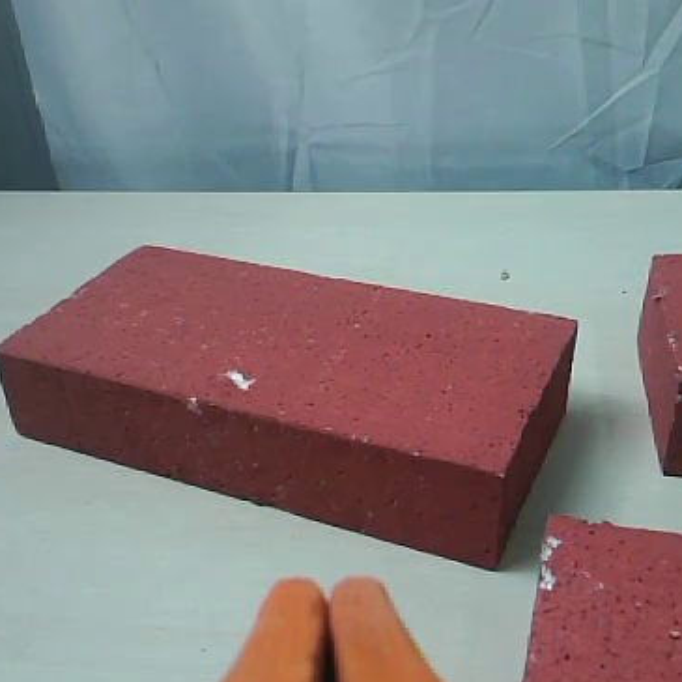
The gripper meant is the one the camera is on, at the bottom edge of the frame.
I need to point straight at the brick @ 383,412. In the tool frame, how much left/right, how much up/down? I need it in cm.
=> The gripper should go 2.4 cm to the right and 5.8 cm down.
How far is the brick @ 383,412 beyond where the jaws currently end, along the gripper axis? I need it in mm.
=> Around 239 mm to go.
